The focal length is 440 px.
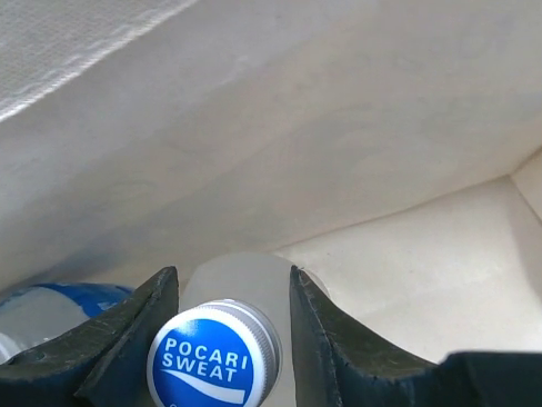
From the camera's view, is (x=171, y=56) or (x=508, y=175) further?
(x=508, y=175)

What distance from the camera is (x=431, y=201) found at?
0.30 meters

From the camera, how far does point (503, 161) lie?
0.25 meters

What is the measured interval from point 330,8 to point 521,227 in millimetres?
241

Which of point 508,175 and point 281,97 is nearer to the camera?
point 281,97

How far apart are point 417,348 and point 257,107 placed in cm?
22.3

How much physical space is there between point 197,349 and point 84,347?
0.02 m

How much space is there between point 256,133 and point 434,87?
64 millimetres

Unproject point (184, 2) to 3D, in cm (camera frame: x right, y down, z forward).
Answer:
(-1.8, -4.2, 9.2)

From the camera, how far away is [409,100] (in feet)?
0.53

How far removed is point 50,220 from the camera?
12.6 cm

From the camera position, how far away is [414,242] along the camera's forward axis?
0.30 meters

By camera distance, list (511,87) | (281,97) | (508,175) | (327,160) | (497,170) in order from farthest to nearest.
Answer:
(508,175) > (497,170) > (327,160) > (511,87) > (281,97)

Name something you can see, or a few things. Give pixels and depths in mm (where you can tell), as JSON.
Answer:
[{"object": "blue Pocari Sweat cap", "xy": [213, 366]}, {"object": "blue label", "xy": [94, 297], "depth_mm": 165}]

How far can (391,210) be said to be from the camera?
0.29 m

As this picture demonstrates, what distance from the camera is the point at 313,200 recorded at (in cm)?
24.1

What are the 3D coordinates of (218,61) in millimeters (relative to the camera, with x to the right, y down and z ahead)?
(-13, -35, 110)

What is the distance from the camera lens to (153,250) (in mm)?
194
